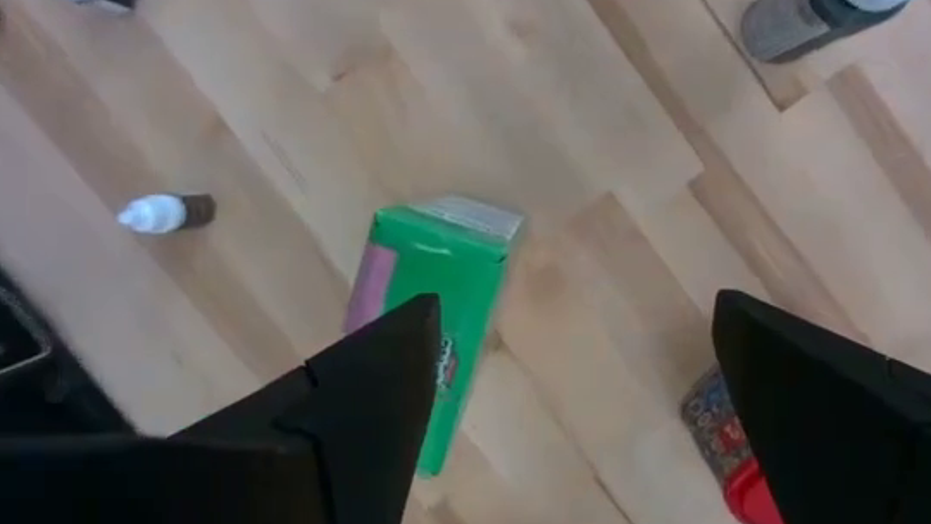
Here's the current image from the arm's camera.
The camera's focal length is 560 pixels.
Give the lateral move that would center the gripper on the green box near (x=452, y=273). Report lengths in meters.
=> Left: 0.034 meters
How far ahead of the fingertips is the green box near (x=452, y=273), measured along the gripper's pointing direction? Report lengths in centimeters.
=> 4.5 centimeters
